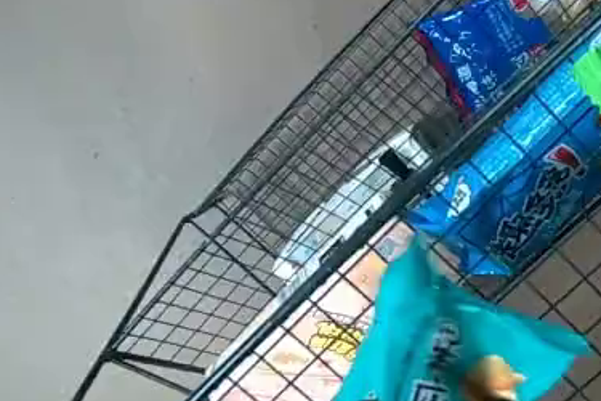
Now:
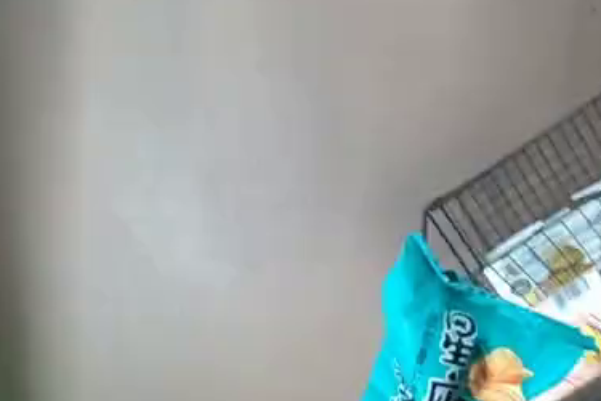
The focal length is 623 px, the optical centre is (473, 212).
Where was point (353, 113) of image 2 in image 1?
[98, 124]
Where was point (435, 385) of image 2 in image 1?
moved
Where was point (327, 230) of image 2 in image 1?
[110, 258]
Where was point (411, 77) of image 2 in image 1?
[149, 72]
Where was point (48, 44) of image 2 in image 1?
out of view
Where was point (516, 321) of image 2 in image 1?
moved
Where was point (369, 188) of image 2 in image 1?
[141, 203]
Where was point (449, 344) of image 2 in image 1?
moved
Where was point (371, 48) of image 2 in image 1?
[95, 48]
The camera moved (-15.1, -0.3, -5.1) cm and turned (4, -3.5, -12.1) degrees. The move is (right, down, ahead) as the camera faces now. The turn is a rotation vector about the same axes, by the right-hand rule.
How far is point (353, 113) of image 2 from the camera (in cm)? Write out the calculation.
In image 1: (98, 124)
Lens distortion: small
With the camera's turn undone = (98, 124) rotated by (-4, 3.5, 12.1) degrees = (172, 101)
Parallax in x = 172 - 353 = -181 px
Pixels from centre = 172 - 473 = -301 px
Depth = (focal length × move right - pixels from centre × move ahead) / parallax = (623 × (-15.1) - (-301) × (-5.1)) / (-181) = (-9407.3 - 1535.1) / (-181) = -10942.4 / (-181) = 60.5 cm
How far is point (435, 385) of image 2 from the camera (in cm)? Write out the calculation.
In image 1: it moved, so can't triangulate
Depth ≈ 14.4 cm
